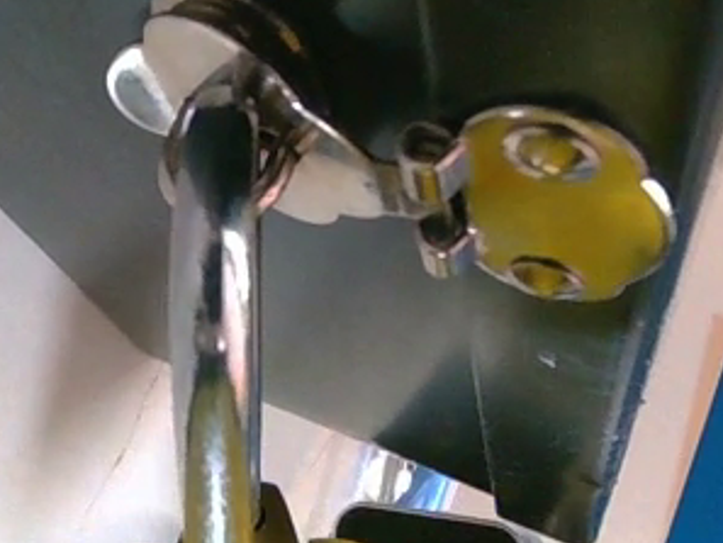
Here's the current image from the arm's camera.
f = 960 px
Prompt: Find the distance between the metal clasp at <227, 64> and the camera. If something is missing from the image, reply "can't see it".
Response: about 6.5 cm

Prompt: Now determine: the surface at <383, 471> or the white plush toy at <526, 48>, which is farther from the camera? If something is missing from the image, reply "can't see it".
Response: can't see it

